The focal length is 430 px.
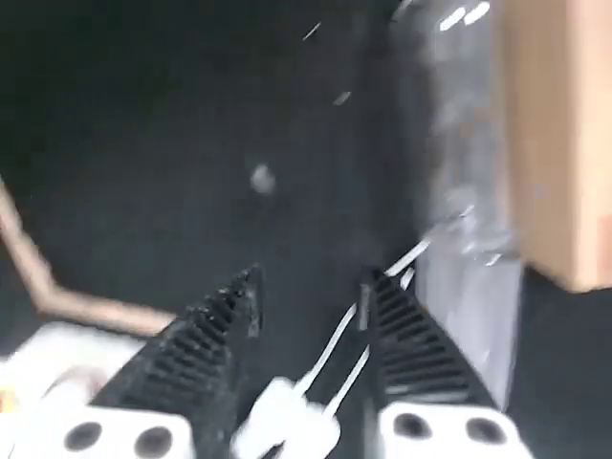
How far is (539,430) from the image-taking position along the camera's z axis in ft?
0.838

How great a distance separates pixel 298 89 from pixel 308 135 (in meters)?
0.019

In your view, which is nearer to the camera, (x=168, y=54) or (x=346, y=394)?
(x=168, y=54)

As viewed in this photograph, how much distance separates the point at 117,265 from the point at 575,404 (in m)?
0.263

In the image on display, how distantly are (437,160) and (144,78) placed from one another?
4.94 inches

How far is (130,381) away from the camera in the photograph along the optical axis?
0.286 ft

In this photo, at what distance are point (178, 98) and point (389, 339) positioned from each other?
12.7 cm

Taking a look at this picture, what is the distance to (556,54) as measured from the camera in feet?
0.471

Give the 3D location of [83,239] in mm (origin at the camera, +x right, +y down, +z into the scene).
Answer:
(-93, 6, 188)

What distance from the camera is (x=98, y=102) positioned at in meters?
0.171

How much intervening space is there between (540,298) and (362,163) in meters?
0.121

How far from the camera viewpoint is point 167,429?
0.247 feet

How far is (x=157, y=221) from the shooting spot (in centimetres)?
18.9

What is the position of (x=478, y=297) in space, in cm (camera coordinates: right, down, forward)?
(8.6, 3.5, 21.1)

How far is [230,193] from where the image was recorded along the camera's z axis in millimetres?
188

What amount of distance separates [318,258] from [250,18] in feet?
0.345

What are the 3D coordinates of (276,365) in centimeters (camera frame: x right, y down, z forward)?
(-1.2, 7.1, 22.1)

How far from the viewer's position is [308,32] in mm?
171

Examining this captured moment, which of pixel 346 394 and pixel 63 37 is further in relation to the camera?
pixel 346 394

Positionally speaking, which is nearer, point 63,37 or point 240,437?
point 63,37

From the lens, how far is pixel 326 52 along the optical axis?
0.174 meters
